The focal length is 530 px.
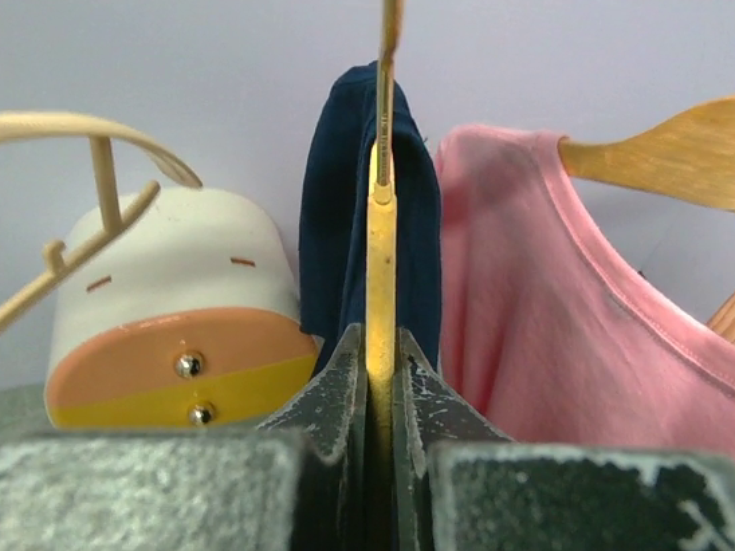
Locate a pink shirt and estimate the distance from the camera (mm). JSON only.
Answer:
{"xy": [565, 314], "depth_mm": 293}

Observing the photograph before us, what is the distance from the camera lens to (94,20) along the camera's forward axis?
1.285 feet

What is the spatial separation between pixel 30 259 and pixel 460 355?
420 millimetres

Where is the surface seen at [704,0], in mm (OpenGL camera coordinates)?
(345, 282, -518)

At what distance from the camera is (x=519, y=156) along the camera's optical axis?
0.313 meters

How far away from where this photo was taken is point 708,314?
2.439 ft

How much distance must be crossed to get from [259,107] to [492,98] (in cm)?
23.8

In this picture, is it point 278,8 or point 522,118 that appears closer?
point 278,8

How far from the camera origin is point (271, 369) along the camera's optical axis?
475 millimetres

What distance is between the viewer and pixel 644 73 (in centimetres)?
56.6

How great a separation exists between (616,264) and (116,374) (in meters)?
0.367

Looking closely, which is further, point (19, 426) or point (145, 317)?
point (19, 426)

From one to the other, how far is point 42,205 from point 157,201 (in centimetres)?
10.0

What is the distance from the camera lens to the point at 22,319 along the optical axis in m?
0.559

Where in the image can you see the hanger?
[380,259]

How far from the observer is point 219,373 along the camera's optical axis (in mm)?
453

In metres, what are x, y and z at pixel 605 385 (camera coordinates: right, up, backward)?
(0.124, -0.057, -0.268)

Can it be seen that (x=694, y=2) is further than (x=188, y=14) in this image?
Yes

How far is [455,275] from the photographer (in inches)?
16.91
